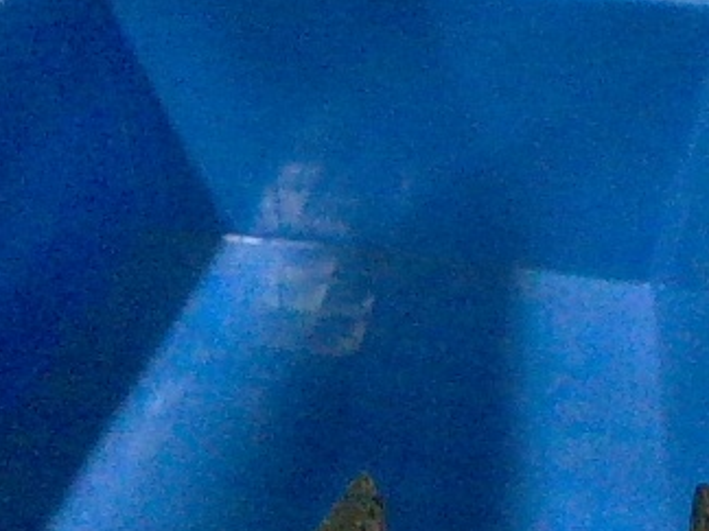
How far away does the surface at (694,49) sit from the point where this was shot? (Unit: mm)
424
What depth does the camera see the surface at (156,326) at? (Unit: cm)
48.8
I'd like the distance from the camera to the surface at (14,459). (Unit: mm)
412
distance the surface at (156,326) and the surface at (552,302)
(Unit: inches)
8.7
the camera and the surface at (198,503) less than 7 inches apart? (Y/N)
N.
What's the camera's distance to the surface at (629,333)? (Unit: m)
0.470
